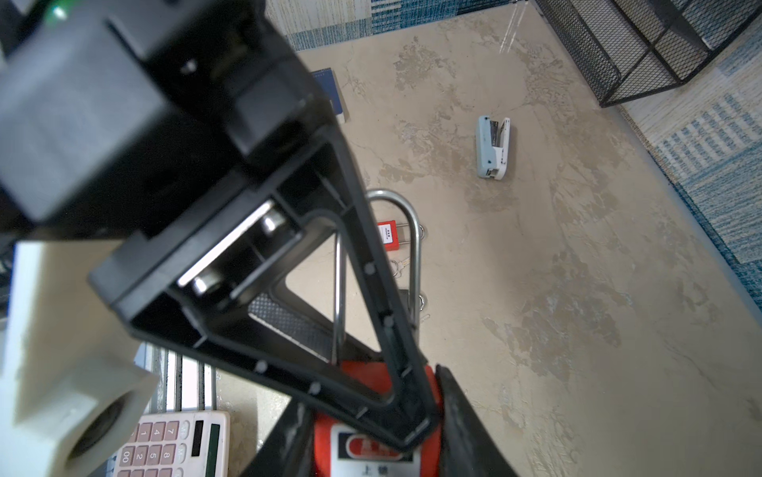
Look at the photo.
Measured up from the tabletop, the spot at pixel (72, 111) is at 14 inches.
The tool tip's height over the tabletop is 11 inches.
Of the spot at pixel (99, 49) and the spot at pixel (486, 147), the spot at pixel (486, 147) is lower.
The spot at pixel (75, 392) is 12 inches above the tabletop.
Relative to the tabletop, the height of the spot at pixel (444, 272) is 0 inches.
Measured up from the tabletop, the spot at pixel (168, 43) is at 14 inches.
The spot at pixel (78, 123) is 14 inches above the tabletop.
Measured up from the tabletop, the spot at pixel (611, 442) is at 0 inches.
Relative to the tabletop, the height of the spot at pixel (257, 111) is 14 inches.
